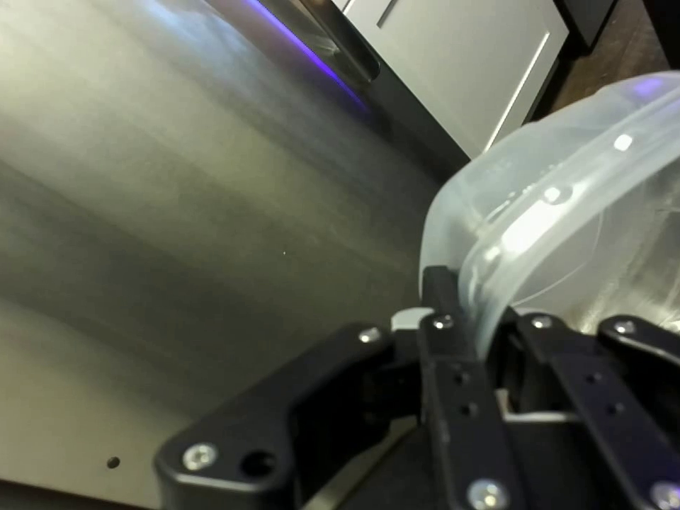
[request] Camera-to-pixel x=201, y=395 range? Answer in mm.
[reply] Around 725 millimeters.
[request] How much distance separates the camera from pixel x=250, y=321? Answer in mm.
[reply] Maybe 754 millimeters.
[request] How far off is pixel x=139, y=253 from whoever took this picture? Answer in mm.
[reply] 655 millimeters or so.
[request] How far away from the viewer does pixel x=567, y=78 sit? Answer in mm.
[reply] The camera is 1541 millimeters from pixel x=567, y=78.
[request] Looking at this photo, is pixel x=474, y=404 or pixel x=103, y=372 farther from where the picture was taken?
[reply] Pixel x=103, y=372, I'd say.
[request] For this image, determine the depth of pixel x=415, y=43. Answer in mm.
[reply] It's roughly 1151 millimeters from the lens.
